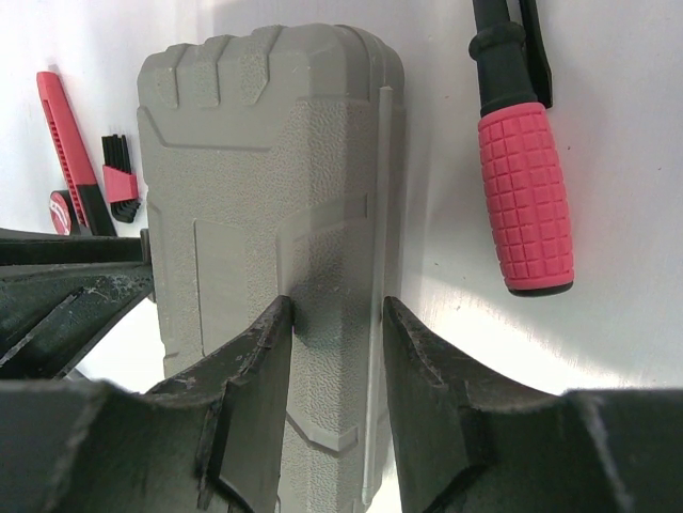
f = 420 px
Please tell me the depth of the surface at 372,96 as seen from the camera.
0.130 metres

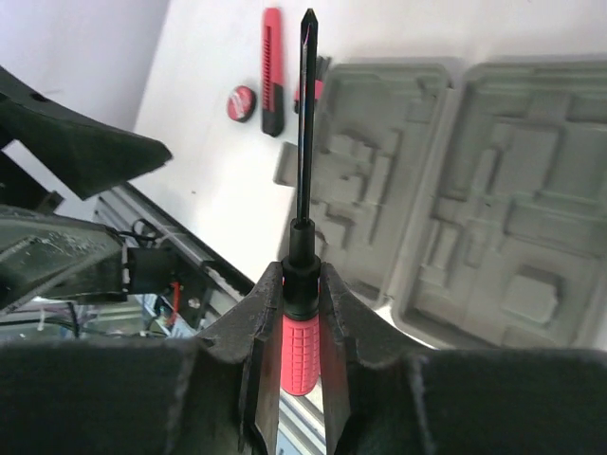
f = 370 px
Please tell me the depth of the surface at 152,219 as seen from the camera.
0.566 metres

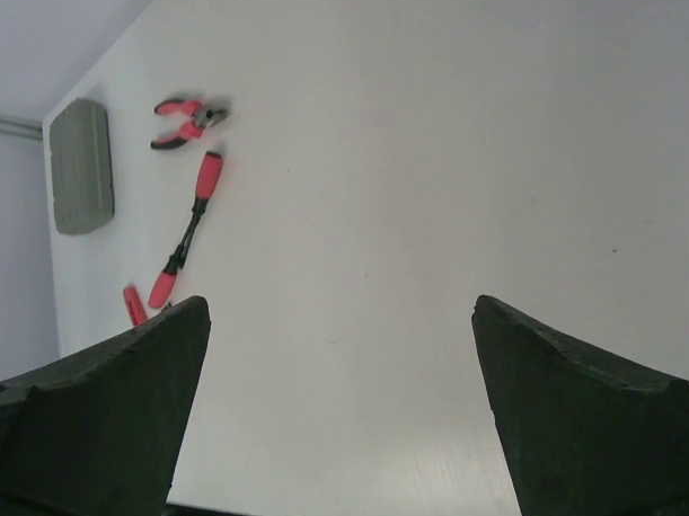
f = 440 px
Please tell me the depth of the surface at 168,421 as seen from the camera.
0.115 metres

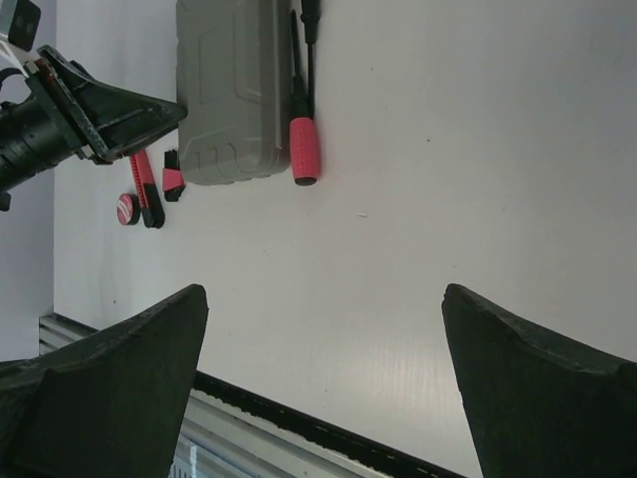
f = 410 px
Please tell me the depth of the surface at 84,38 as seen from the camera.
0.651 metres

